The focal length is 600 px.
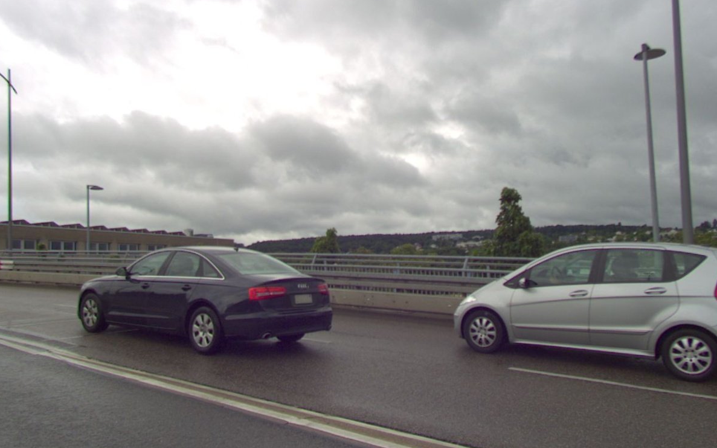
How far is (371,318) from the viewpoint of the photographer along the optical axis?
7491 millimetres

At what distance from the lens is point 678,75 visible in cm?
1000

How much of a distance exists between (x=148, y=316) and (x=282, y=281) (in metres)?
2.58

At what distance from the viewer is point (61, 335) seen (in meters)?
9.44

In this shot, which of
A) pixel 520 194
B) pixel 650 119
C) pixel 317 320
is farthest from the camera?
pixel 520 194

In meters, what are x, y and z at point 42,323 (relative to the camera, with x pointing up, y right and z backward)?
(-1.82, -5.95, -11.02)

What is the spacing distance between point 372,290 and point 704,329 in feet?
12.4

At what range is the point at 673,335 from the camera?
281 inches

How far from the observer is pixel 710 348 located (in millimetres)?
6984

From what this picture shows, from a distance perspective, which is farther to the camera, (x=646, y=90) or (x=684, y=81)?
(x=646, y=90)

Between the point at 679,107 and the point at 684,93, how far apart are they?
22 centimetres

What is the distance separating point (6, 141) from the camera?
2417 centimetres

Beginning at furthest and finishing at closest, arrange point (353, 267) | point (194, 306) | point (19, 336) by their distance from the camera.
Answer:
point (353, 267) > point (19, 336) > point (194, 306)

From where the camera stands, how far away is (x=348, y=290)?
24.1 ft

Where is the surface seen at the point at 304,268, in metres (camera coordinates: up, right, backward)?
(-0.60, -0.76, -8.31)

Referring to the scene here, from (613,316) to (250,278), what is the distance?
5.04 meters

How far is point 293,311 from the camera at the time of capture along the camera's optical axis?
7.06 metres

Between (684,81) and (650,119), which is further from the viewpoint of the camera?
(650,119)

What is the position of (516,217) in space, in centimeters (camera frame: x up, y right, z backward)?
(14, 372, -1452)

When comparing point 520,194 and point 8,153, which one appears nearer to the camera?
point 520,194

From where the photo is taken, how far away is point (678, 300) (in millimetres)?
7150

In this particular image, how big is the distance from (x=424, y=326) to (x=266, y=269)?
5017 mm

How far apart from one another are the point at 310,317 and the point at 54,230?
66799 mm
